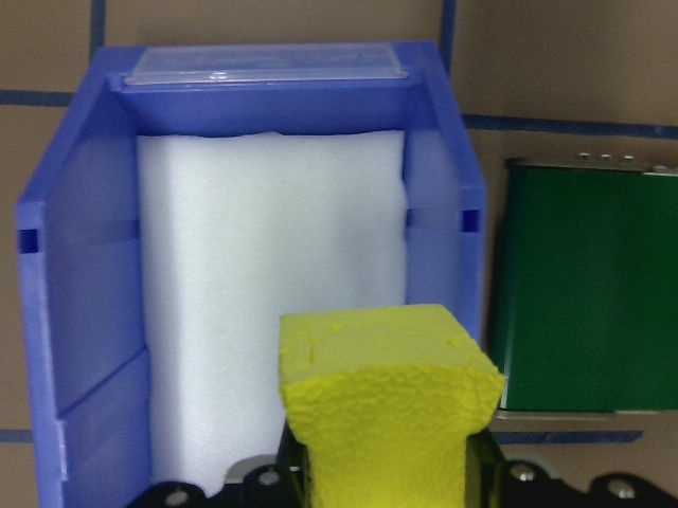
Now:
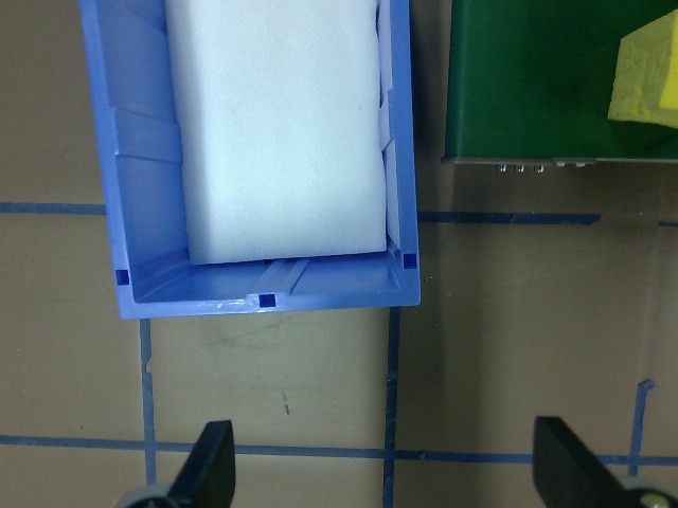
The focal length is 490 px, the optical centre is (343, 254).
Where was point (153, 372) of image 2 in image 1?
out of view
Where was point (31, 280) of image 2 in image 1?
out of view
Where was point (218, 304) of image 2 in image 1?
out of view
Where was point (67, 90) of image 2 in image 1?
out of view
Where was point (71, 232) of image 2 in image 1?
out of view
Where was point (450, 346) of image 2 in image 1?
out of view
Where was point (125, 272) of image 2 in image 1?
out of view
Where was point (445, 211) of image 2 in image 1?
hidden
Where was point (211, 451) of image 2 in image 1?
on the gripper
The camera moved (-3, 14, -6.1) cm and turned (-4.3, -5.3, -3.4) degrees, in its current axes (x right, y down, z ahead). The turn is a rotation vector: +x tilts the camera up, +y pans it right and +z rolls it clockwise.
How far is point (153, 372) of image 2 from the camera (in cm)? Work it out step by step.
Match in image 1: out of view, so can't triangulate
Estimated depth ≈ 48.6 cm
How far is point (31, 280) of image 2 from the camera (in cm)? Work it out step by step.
Match in image 1: out of view, so can't triangulate
Estimated depth ≈ 47.6 cm
